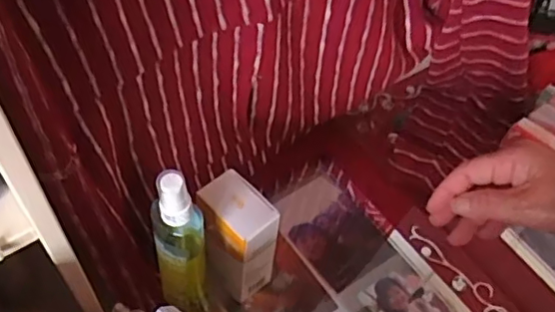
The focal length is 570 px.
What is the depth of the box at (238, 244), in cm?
51.6
